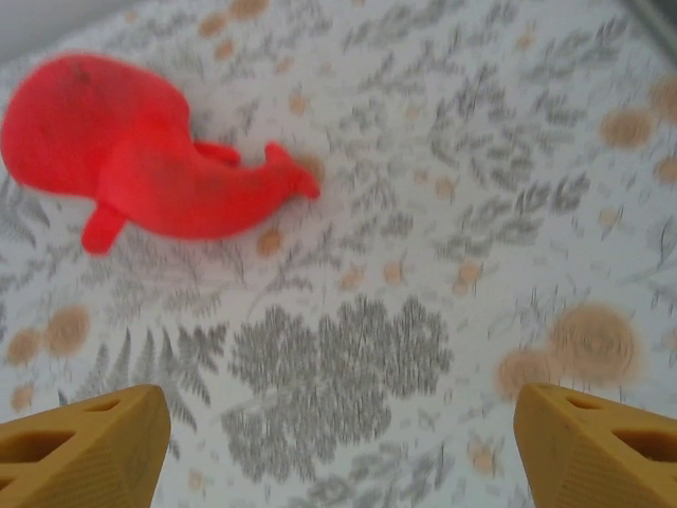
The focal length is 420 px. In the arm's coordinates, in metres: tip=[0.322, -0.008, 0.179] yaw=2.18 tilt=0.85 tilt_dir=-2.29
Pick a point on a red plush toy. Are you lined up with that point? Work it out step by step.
Red plush toy: at (139, 163)
Going straight down, the gripper lands at: (416, 406)
Offset right in the picture ≈ -0.160 m
Offset up in the picture ≈ 0.148 m
Picture right, in the arm's axes = (cos(yaw), sin(yaw)) = (cos(2.18), sin(2.18)) = (-0.572, 0.820)
Picture up, in the arm's axes = (-sin(yaw), cos(yaw)) = (-0.820, -0.572)
Move = offset right * picture right + offset up * picture up = -0.160 * (-0.572, 0.820) + 0.148 * (-0.820, -0.572) = (-0.030, -0.216) m
Target = tip + move = (0.322, -0.008) + (-0.030, -0.216) = (0.292, -0.224) m
Length of the move = sqrt((-0.030)^2 + (-0.216)^2) = 0.218 m
Lined up (within 0.02 m)? 0.218 >= 0.02, so no
